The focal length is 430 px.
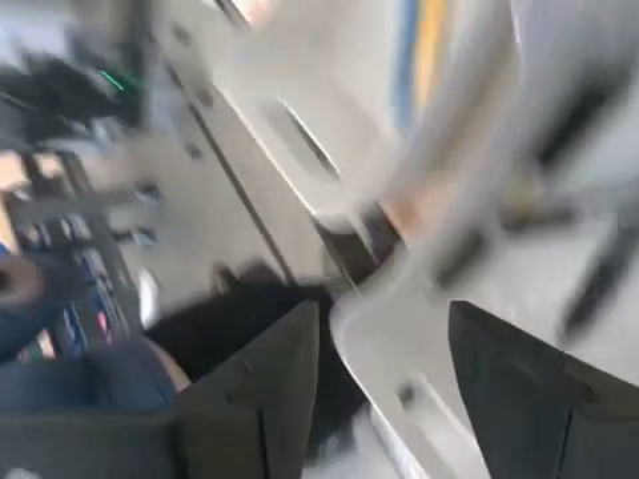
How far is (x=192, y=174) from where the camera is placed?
2.395 meters

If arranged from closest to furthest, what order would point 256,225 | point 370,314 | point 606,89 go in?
point 606,89 → point 370,314 → point 256,225

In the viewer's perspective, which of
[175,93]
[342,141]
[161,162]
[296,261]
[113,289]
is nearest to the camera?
[342,141]

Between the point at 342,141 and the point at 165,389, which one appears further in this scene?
the point at 165,389

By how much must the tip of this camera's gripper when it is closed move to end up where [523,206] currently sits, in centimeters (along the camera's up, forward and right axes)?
(3.5, 9.5, 8.2)

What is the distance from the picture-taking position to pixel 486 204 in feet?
0.716

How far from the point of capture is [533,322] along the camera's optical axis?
214 millimetres

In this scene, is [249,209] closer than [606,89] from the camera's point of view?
No

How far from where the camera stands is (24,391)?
0.548 meters

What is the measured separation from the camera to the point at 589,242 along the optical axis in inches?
7.19

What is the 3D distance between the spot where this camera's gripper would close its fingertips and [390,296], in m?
0.136

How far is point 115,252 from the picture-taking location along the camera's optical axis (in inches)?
128.39

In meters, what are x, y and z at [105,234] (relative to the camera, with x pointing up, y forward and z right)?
(0.034, 3.230, -1.556)

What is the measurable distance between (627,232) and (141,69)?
56.6 cm

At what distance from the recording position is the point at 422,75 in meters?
0.232

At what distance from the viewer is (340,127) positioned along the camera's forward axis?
0.293 m

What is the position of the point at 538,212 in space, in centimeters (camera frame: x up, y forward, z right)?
(1.3, 19.8, 10.3)

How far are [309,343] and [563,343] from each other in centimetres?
16.9

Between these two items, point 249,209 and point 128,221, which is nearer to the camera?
point 249,209

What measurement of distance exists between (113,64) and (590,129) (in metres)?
0.561

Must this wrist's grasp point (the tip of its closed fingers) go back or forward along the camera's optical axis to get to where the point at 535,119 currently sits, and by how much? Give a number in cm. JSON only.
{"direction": "forward", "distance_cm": 8.0}

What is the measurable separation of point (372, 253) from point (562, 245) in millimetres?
112

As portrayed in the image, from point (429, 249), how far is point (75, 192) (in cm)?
341.1

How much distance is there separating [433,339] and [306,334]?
0.164 meters

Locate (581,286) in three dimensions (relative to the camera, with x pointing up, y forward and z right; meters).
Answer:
(-0.021, 0.190, 0.119)

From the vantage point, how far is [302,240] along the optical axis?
1.736 meters

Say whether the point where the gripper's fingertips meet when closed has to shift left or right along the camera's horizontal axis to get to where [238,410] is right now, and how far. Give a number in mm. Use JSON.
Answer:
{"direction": "left", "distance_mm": 27}
